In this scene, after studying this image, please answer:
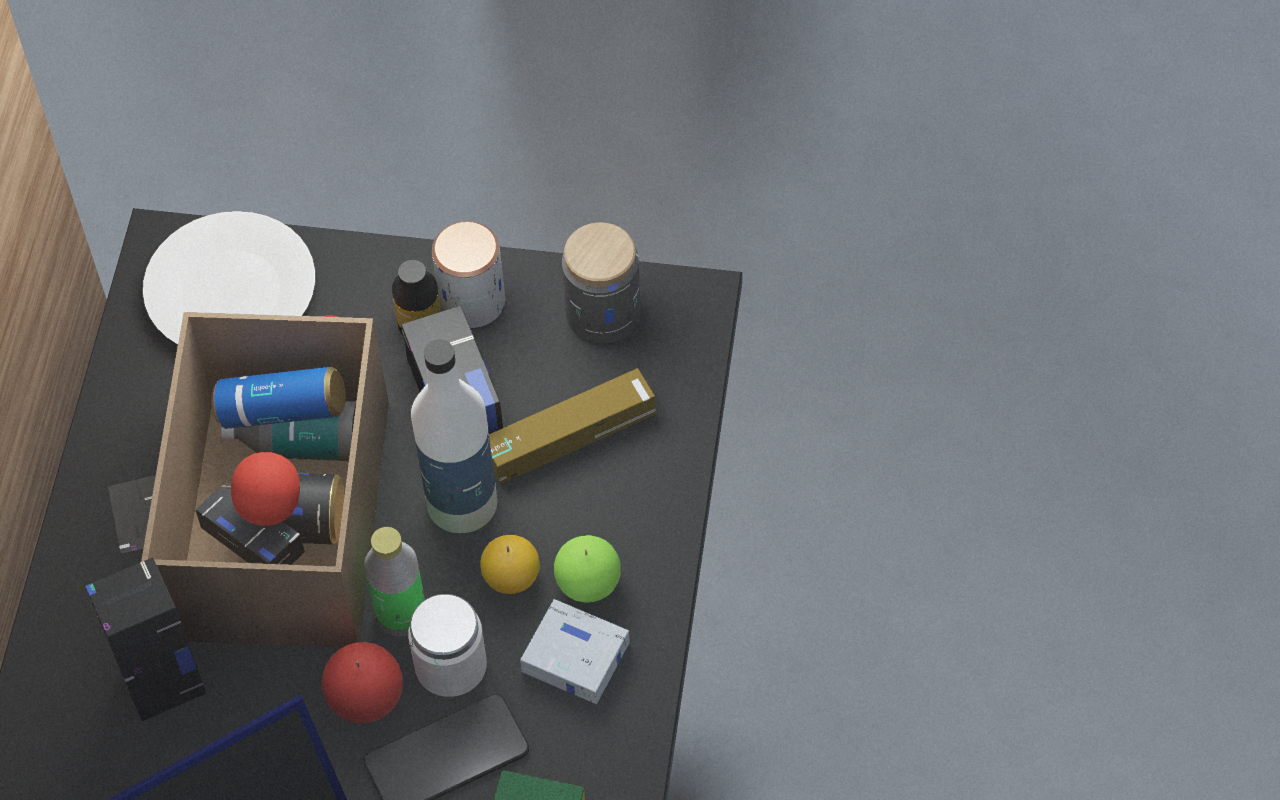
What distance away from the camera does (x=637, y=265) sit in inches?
118.23

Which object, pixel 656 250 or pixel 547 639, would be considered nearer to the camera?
pixel 547 639

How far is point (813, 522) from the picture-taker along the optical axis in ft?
12.27

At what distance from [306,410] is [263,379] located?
60mm

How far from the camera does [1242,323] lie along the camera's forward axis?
3.89 m

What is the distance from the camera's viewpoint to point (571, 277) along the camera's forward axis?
2.99 meters

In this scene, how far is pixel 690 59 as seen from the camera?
4.16 meters

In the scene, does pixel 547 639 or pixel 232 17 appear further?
pixel 232 17

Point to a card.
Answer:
[132, 511]

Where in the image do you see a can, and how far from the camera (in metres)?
(469,271), 3.000 metres

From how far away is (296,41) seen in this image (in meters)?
4.19

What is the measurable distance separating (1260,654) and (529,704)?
1206 mm

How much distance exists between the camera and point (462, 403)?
2.78 metres

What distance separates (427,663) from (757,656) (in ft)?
3.03

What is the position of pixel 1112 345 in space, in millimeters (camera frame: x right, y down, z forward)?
(661, -76, 3878)

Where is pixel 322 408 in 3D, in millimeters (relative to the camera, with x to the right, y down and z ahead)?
(-332, 9, 2897)

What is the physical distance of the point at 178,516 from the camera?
289.2 centimetres

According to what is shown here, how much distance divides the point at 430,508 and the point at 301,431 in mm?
161

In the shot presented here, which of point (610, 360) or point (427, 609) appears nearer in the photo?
point (427, 609)
